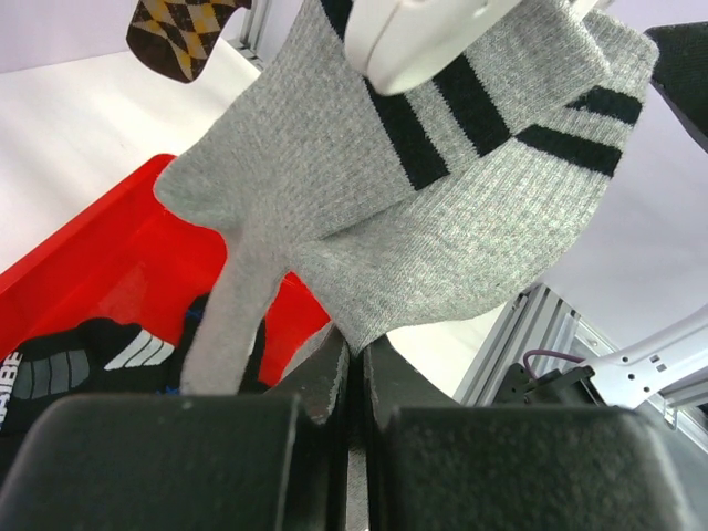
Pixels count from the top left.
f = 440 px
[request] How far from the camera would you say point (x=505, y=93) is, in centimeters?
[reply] 11.4 cm
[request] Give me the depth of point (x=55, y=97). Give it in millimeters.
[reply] 551 mm
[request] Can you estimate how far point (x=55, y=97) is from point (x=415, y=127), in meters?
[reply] 0.619 m
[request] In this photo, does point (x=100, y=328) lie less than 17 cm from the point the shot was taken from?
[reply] no
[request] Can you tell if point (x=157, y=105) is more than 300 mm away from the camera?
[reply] yes
